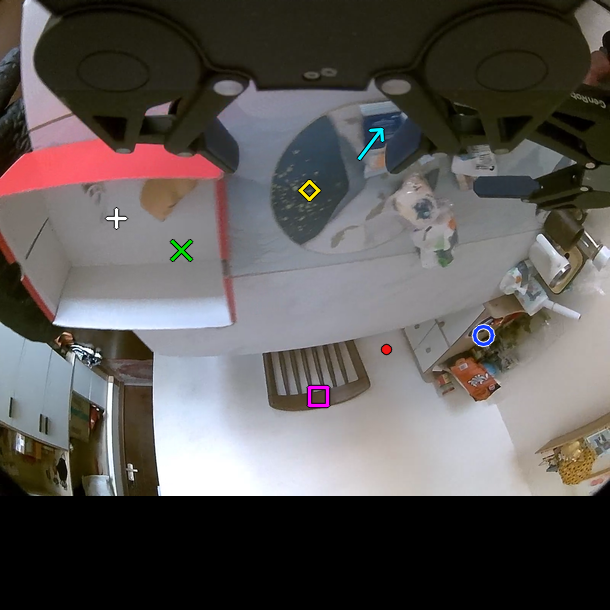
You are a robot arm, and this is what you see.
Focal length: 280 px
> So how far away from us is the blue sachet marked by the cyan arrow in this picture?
Approx. 0.277 m
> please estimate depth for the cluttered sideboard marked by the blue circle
Approx. 0.844 m
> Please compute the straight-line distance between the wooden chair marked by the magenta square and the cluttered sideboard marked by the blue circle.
Approx. 0.663 m
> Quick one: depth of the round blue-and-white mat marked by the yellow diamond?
Approx. 0.323 m
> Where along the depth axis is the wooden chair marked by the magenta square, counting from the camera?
Approx. 0.935 m
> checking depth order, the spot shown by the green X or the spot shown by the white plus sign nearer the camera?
The spot shown by the white plus sign
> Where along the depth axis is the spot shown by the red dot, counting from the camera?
Approx. 1.135 m
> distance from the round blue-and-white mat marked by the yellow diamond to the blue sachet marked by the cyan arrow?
Approx. 0.107 m
